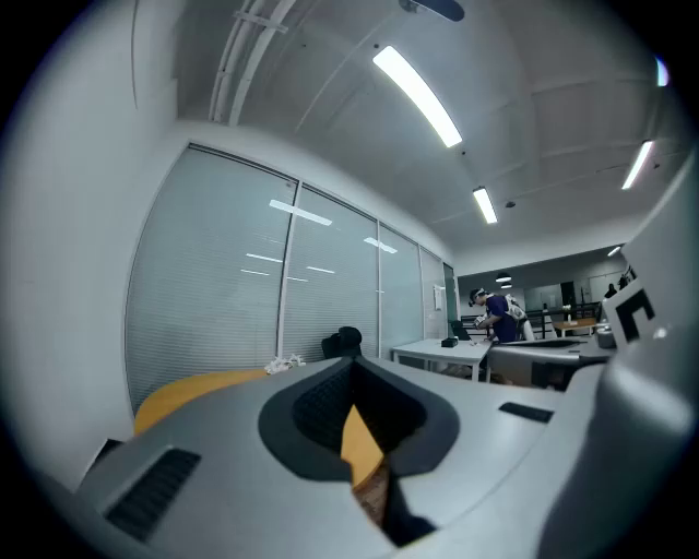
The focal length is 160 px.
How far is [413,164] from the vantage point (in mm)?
2173

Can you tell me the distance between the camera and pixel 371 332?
1.708 m

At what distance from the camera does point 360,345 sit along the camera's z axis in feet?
5.201

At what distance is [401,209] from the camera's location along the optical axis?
254.5 cm

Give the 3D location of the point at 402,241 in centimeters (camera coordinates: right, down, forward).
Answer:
(77.7, -57.4, 239.6)

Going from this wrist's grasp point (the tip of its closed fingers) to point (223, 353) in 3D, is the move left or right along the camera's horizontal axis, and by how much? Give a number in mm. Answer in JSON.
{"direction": "left", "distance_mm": 823}

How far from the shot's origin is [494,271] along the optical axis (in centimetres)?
354.8

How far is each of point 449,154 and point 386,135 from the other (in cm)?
106.9

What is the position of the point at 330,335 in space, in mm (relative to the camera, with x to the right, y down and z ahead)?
(-179, 489, 1386)

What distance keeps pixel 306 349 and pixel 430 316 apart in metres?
2.291

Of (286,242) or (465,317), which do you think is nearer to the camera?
(286,242)

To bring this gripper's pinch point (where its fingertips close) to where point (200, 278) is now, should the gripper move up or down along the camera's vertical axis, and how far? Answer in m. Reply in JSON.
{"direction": "up", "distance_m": 0.058}

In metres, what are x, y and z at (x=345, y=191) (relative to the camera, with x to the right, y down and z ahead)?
(-0.061, -1.015, 1.761)

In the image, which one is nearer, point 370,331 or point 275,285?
point 275,285

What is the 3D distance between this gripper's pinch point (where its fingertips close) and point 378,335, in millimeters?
1773

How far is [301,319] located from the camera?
1246 mm

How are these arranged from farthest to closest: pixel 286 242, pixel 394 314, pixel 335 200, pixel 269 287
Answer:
pixel 394 314 > pixel 335 200 > pixel 286 242 > pixel 269 287

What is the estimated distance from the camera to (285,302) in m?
1.181

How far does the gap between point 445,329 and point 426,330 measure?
901 mm

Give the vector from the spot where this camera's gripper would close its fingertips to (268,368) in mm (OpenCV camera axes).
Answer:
(-369, 335, 515)

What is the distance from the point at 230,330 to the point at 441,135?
2418mm

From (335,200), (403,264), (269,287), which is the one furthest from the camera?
(403,264)

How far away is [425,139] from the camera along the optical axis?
5.738ft

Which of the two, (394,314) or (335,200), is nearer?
(335,200)

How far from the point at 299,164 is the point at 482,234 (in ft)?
15.779

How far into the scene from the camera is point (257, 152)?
112.4cm

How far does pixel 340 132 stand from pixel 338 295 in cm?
200.2
